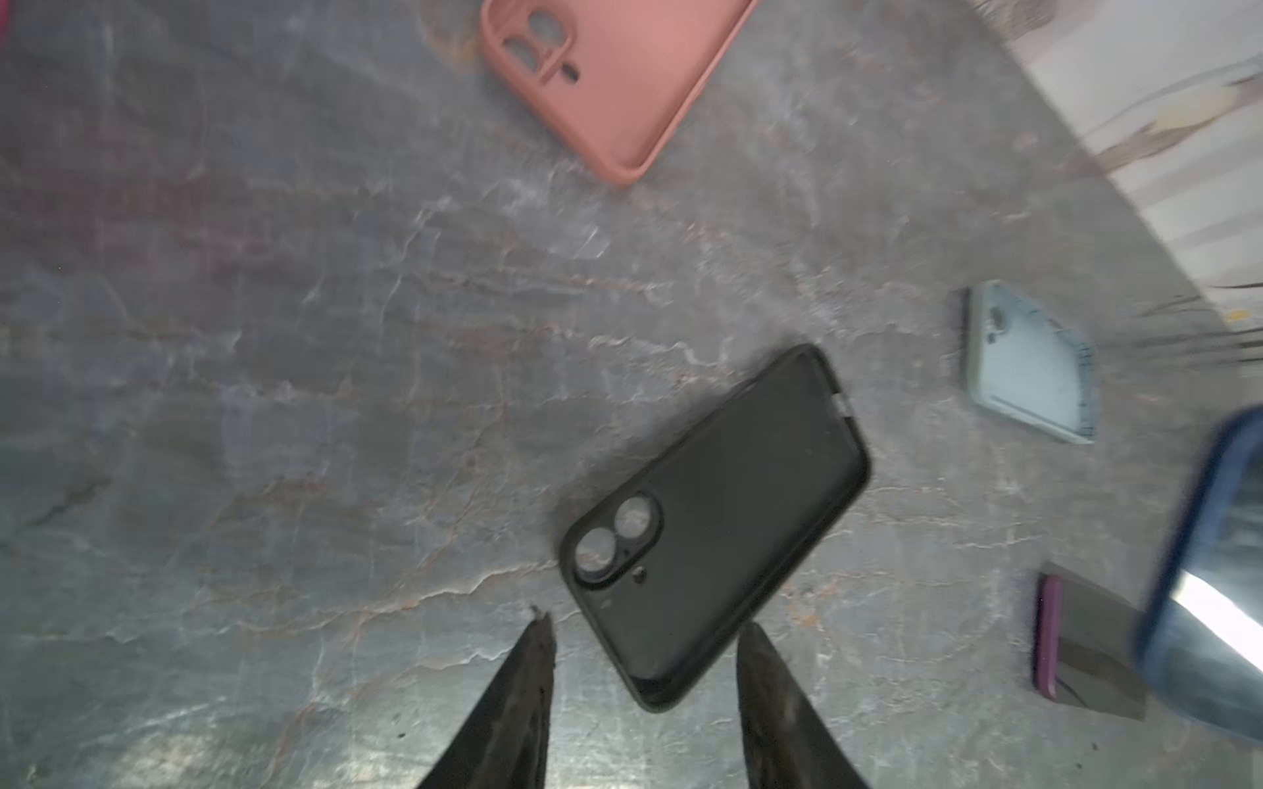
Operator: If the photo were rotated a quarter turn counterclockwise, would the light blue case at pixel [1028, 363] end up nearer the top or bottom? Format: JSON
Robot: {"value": "top"}
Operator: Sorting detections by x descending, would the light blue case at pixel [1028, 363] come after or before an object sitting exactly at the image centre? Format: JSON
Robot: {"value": "before"}
